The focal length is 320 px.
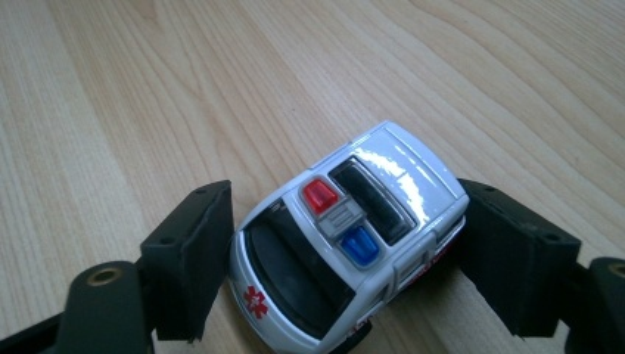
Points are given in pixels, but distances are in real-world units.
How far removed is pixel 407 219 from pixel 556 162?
0.07 metres

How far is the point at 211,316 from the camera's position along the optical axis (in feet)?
0.31

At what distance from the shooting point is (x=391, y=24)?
14.4 cm

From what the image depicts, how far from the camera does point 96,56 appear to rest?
139 millimetres

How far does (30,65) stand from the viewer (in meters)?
0.14

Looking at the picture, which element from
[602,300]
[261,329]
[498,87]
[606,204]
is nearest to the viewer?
[602,300]

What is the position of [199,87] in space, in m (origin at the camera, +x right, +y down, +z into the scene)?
(-0.046, -0.036, 0.131)

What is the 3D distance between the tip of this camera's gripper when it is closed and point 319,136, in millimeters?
24

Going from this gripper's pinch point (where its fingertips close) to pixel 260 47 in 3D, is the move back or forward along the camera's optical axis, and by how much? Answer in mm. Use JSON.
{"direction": "forward", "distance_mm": 27}

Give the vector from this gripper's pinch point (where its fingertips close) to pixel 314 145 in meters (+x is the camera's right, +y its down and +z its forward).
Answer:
(-0.008, -0.018, 0.007)

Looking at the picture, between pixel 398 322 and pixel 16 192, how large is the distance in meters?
0.14

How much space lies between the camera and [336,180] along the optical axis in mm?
85

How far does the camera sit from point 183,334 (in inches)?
2.51

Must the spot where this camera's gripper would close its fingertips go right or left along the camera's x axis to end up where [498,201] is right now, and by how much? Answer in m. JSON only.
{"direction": "right", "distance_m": 0.035}

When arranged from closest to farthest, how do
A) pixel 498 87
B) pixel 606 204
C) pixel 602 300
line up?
pixel 602 300 → pixel 606 204 → pixel 498 87

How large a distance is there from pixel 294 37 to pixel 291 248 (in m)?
0.10

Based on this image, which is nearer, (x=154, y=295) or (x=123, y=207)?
(x=154, y=295)

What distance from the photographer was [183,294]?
6.1 centimetres

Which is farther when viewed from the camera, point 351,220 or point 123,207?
point 123,207

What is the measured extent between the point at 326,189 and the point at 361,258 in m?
0.02

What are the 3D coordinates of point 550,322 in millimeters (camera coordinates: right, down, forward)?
(48, 29, 64)

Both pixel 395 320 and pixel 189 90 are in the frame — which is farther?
pixel 189 90

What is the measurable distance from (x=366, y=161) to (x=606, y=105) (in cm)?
11.1

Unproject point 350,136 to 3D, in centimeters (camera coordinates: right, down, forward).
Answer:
(1.4, -1.5, 12.1)

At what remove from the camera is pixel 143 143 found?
0.393ft

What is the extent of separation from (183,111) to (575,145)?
149 mm

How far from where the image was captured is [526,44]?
139 mm
